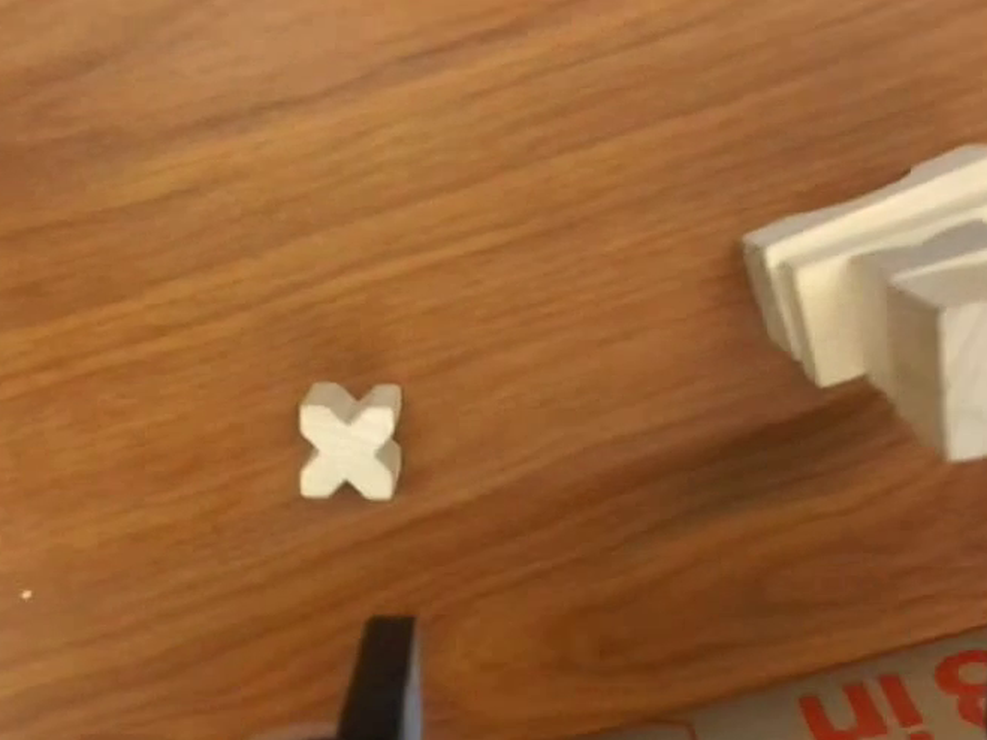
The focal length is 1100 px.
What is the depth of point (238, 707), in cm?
33.7
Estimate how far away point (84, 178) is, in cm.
27.8
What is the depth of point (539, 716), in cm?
33.8
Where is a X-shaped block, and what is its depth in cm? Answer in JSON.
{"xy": [344, 423], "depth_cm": 28.7}
